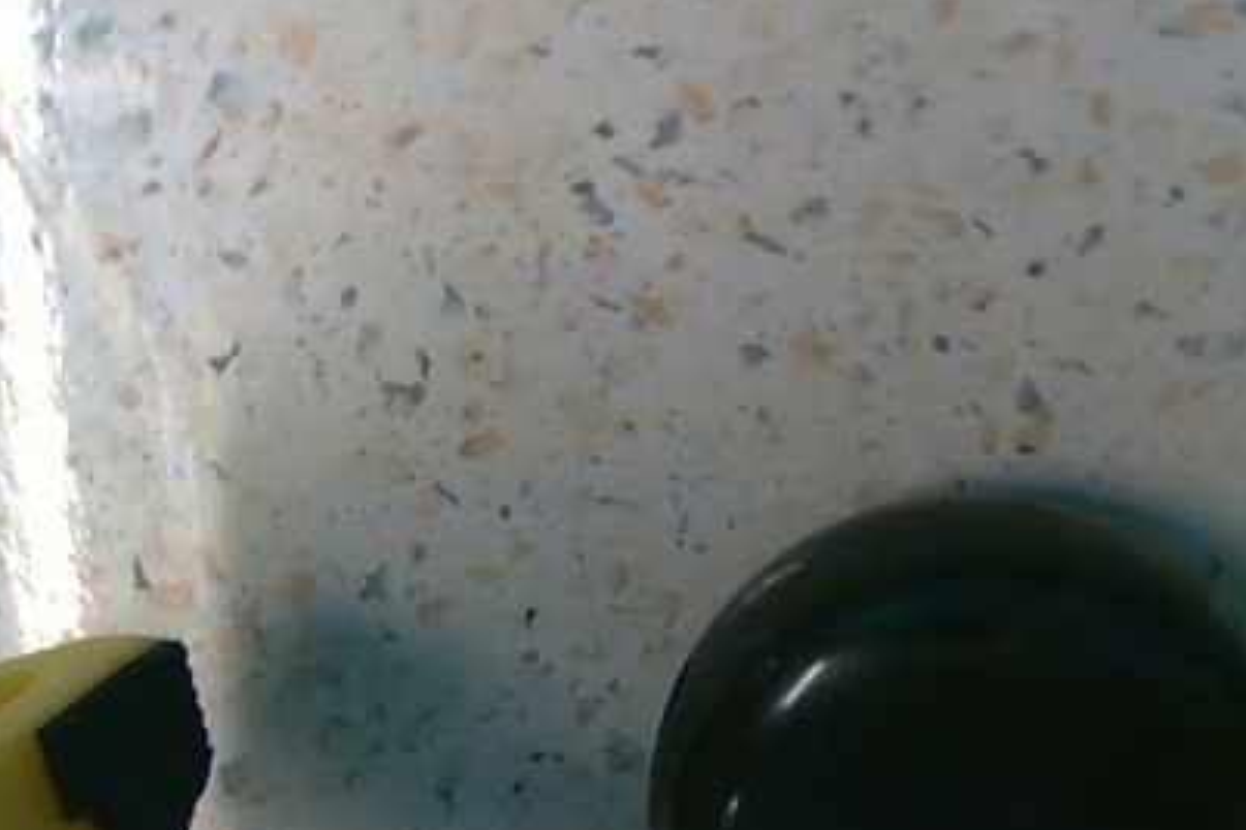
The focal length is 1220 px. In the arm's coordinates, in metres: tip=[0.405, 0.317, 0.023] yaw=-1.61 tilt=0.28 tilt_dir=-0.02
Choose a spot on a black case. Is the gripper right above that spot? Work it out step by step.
Black case: pixel (980, 732)
Spot straight below the gripper: (785, 695)
Gap right in the image ~ 0.014 m
Gap up in the image ~ 0.001 m
Image right, in the arm's axes = (cos(yaw), sin(yaw)) = (cos(-1.61), sin(-1.61)) = (-0.039, -0.999)
Image up, in the arm's axes = (-sin(yaw), cos(yaw)) = (0.999, -0.039)
Move = gap right * image right + gap up * image up = 0.014 * (-0.039, -0.999) + 0.001 * (0.999, -0.039) = (0.000, -0.014) m
Target = tip + move = (0.405, 0.317) + (0.000, -0.014) = (0.405, 0.303) m
Distance to move = sqrt(0.000**2 + (-0.014)**2) = 0.014 m
Lined up (within 0.02 m)? 0.014 < 0.02, so yes
